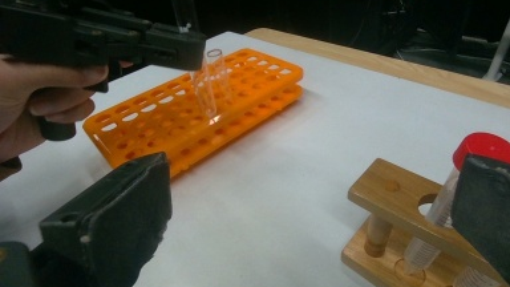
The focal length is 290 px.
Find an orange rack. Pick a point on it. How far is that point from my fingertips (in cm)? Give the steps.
Where the fingertips would meet: pixel (303, 169), depth ≈ 11.2 cm
Orange rack: pixel (157, 122), depth ≈ 30.5 cm
Ahead = object depth - fingertip depth = 30.5 - 11.2 = 19.3 cm
Right of the fingertips ≈ -13.9 cm
Down from the fingertips ≈ -3.5 cm
Distance = √(ahead² + right² + down²) = √(19.3² + (-13.9)² + (-3.5)²) = 24.0 cm
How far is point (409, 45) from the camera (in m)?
1.883
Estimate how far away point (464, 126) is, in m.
0.323
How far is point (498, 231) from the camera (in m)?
0.071
